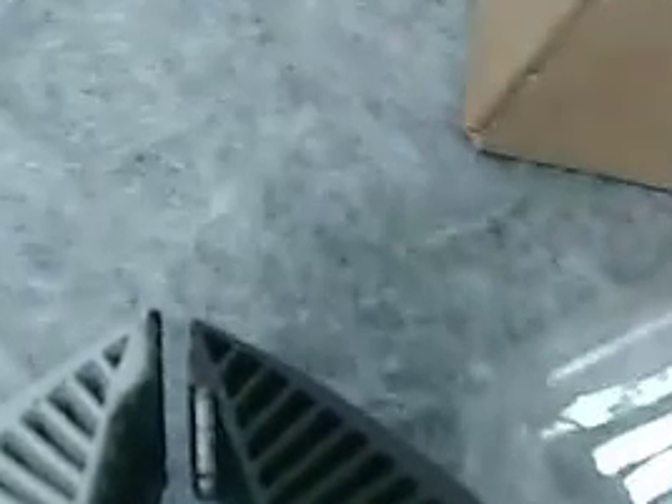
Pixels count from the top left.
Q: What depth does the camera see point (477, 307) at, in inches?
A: It's roughly 7.0 inches from the lens.
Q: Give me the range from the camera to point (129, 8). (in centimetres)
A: About 18.5 centimetres.
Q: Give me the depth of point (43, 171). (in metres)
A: That's 0.170 metres.
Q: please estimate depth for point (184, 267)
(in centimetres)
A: Approximately 16.9 centimetres.
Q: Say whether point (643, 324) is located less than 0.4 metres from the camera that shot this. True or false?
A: True
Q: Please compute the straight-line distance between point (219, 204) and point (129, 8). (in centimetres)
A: It's about 3.8 centimetres.
